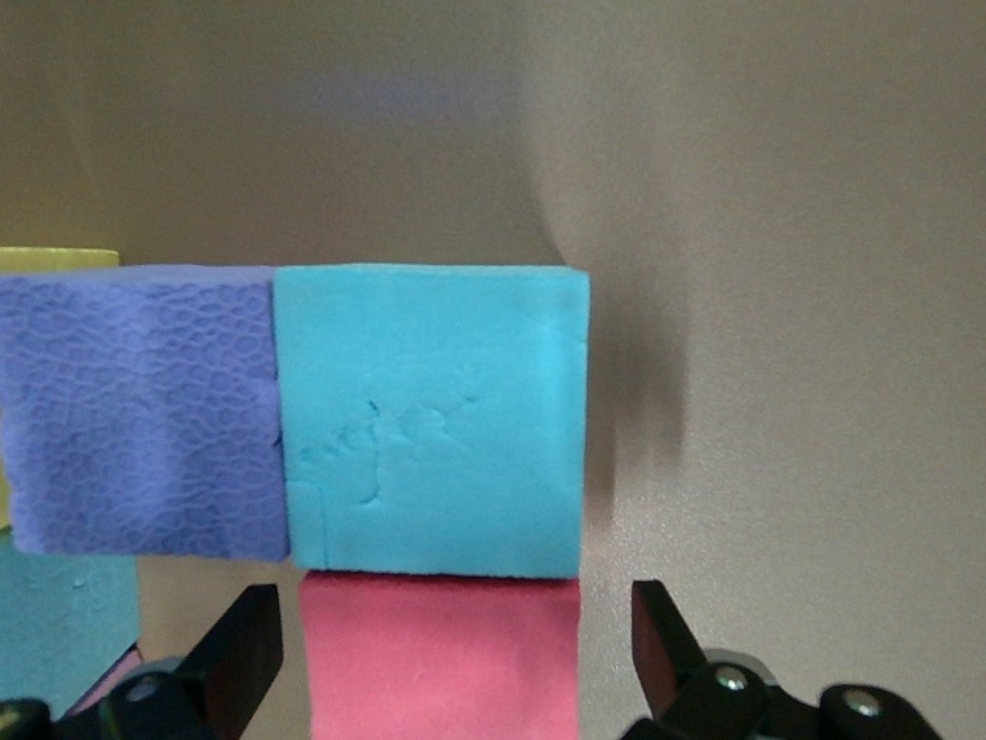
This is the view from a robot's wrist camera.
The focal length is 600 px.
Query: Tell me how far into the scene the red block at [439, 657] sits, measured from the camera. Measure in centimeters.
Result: That's 12.4 cm.
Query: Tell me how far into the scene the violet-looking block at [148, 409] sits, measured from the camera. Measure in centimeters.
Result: That's 11.5 cm.
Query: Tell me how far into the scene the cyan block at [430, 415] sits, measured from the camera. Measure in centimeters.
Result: That's 11.5 cm.
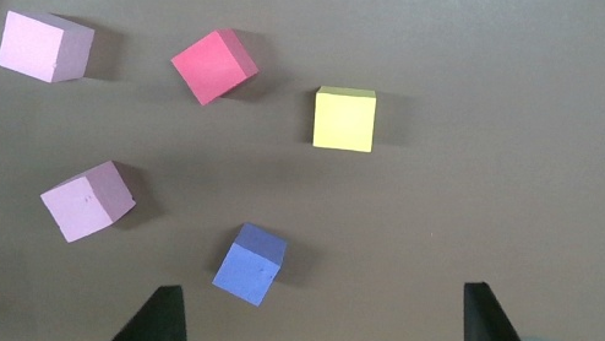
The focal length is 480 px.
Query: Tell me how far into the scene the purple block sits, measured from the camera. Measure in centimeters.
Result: That's 53.7 cm.
